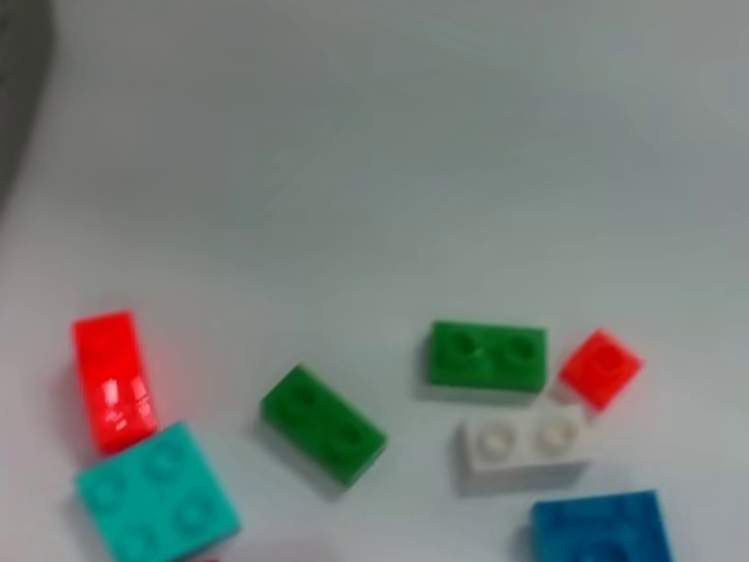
If this photo were rotated 90 degrees counterclockwise, would the red block seen at column 119, row 405 be below or above the white block seen at column 505, row 442?
Answer: below
Claim one: the white block seen at column 505, row 442 sits left of the red block seen at column 119, row 405. Claim two: the white block seen at column 505, row 442 sits right of the red block seen at column 119, row 405. Which claim is true, the second claim or the first claim?
Answer: the second claim
